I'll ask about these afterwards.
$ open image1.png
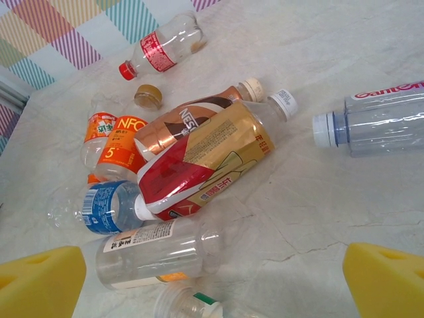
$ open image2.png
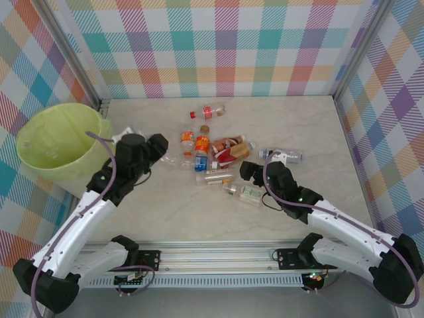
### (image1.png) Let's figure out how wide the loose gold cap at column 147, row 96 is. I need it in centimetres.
4.0

